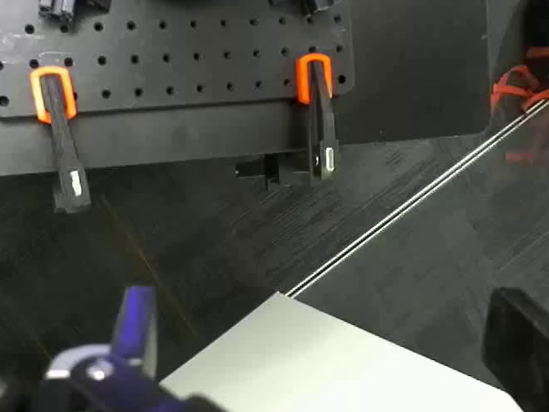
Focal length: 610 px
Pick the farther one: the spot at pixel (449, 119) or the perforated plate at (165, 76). The spot at pixel (449, 119)
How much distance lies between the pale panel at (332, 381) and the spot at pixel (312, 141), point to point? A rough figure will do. 621 mm
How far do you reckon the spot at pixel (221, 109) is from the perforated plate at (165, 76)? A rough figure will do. 55 mm
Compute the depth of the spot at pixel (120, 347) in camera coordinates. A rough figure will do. 122 mm
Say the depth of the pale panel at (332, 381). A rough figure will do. 1025 mm
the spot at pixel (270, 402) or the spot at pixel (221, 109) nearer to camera The spot at pixel (221, 109)
